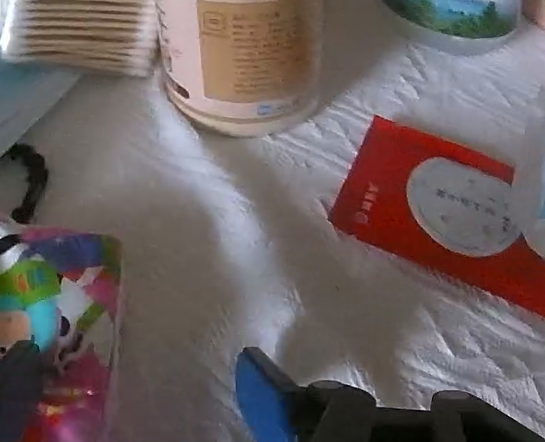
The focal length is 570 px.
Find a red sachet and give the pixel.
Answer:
(443, 213)

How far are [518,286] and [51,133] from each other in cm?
19.7

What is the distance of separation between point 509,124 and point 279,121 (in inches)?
4.37

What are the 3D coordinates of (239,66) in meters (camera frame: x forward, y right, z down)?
(0.218, -0.011, -0.059)

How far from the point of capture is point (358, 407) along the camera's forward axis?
0.308ft

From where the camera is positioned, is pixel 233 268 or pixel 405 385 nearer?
pixel 405 385

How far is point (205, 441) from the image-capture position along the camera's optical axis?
15.0 cm

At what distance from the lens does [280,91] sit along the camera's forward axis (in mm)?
231

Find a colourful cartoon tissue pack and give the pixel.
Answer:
(31, 327)

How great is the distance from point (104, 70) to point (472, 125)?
17.2 centimetres

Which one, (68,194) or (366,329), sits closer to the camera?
(366,329)

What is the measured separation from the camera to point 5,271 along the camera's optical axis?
0.152 meters

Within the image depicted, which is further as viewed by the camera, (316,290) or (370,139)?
(370,139)

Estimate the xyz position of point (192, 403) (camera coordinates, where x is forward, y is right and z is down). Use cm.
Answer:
(15.8, -2.1, 5.1)

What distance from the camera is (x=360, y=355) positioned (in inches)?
6.74

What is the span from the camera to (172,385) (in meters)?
0.161

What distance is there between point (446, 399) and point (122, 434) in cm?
9.5

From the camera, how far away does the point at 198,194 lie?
0.215 metres

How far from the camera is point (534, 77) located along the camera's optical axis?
28.6cm
